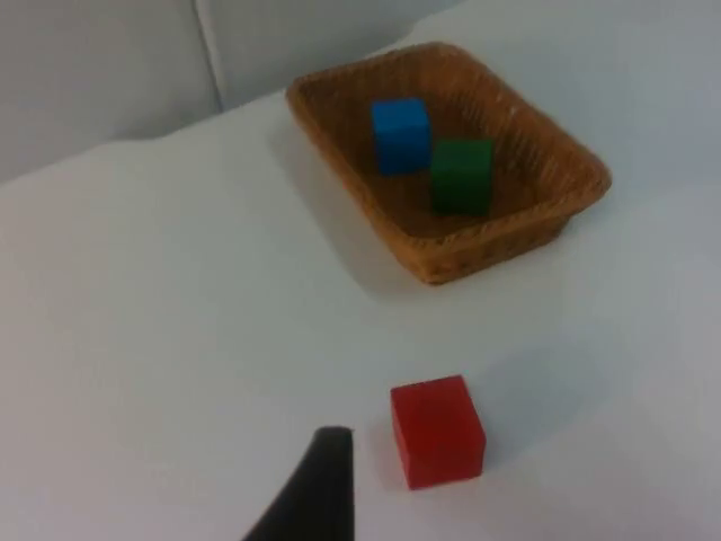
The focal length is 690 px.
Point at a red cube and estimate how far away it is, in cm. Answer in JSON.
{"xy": [436, 423], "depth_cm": 42.8}
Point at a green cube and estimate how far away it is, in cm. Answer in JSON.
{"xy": [462, 168], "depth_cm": 58.0}
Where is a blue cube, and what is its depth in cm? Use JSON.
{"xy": [401, 126], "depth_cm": 63.1}
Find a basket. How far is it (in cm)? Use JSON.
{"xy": [549, 177], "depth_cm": 61.4}
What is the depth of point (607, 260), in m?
0.584
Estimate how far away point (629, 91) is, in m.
0.761
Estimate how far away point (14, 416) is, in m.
0.509
